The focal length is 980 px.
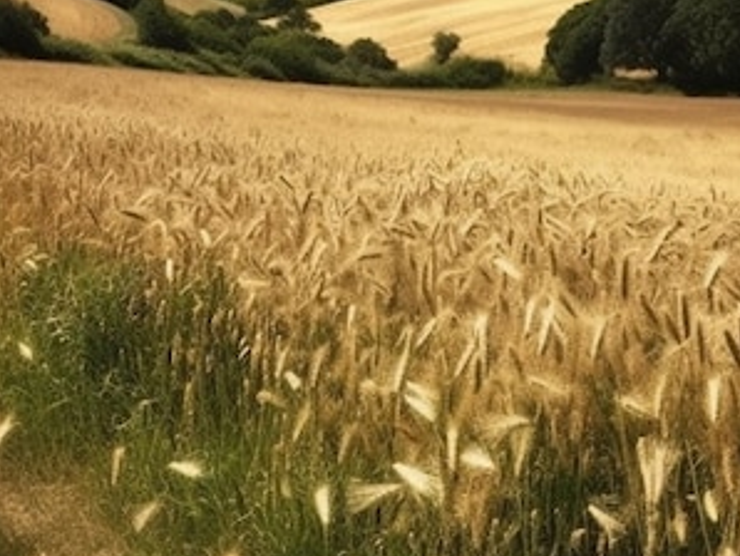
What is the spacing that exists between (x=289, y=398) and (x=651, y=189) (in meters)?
5.97

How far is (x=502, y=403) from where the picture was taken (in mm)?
3191

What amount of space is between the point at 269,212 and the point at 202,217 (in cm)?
37

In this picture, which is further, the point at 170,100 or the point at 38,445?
the point at 170,100

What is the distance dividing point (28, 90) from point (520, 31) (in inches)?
1486

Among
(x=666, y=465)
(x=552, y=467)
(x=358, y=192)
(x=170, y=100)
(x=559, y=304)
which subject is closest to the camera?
(x=666, y=465)

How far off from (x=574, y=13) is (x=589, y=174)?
42.8 metres

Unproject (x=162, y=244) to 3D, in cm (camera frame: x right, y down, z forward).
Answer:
(-105, -18, 497)

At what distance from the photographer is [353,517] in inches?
120

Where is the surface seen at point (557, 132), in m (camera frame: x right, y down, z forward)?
(4.66, -3.61, 23.88)

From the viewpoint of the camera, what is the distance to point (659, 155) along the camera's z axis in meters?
19.2

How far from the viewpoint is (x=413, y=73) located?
165 ft

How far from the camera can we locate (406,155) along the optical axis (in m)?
12.3

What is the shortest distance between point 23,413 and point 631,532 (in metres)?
2.41

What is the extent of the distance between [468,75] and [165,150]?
43.8 m

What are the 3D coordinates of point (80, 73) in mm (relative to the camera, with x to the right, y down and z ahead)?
(-9615, -6837, 32192)

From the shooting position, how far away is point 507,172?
8541 millimetres

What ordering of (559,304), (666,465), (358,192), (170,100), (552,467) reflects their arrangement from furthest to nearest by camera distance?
(170,100), (358,192), (559,304), (552,467), (666,465)

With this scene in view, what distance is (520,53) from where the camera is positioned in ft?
173

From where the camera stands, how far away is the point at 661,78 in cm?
4790

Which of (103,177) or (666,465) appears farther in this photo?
(103,177)

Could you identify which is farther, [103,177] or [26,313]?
[103,177]

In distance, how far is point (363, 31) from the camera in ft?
206
